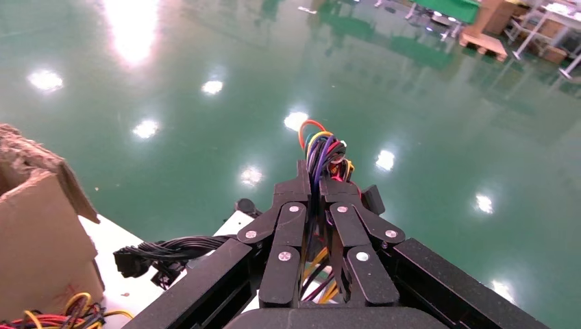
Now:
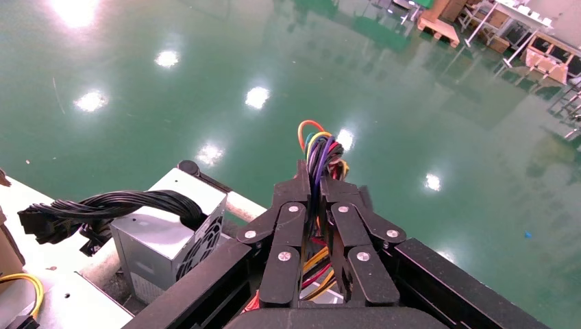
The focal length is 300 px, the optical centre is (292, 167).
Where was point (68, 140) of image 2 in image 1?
[129, 168]
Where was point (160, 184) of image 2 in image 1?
[226, 227]
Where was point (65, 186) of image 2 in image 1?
[126, 213]
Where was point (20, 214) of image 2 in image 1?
[115, 254]
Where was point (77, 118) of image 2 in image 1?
[136, 148]
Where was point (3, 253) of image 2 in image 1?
[90, 281]
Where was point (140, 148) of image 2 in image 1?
[190, 174]
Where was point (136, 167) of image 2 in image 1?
[187, 193]
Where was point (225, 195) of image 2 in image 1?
hidden
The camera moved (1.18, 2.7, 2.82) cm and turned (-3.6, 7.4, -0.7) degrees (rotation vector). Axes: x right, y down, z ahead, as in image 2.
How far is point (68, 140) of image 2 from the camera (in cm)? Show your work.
In image 1: (129, 168)
Lens distortion: small
Without the rotation = (129, 168) rotated by (3.6, -7.4, 0.7) degrees = (74, 146)
Disparity in x = 74 - 68 = 6 px, too small to triangulate
Depth by eye ≈ 131.0 cm
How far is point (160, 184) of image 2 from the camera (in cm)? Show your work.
In image 1: (226, 227)
Lens distortion: small
Without the rotation = (226, 227) rotated by (3.6, -7.4, 0.7) degrees = (184, 208)
Disparity in x = 184 - 160 = 24 px
Pixels from centre = 184 - 292 = -108 px
Depth = (focal length · move right - pixels from centre · move ahead) / disparity = (300 · 1.18 - (-108) · 2.82) / 24 = (354 - (-304.56)) / 24 = 658.56 / 24 = 27.4 cm
